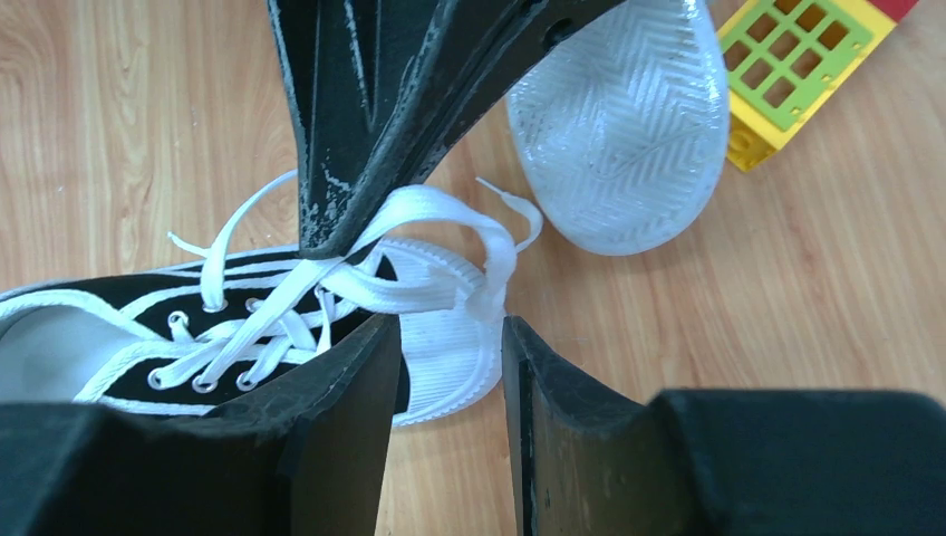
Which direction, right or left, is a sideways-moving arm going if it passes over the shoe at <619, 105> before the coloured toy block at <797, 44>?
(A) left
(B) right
(B) right
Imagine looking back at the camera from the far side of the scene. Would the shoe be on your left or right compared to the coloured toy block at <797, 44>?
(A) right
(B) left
(A) right
